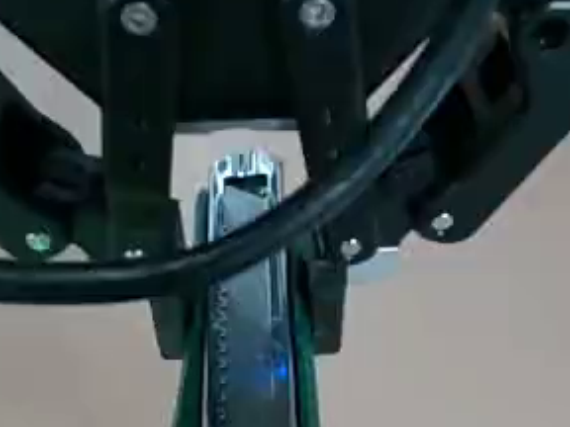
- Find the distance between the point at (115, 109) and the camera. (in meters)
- Close to 0.116 meters.
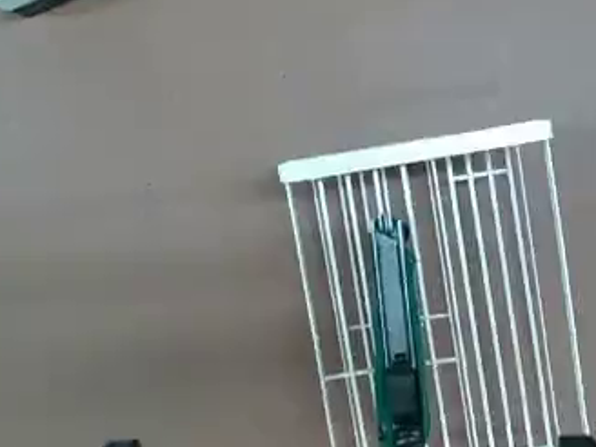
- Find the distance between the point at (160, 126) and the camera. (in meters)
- Close to 0.643 meters.
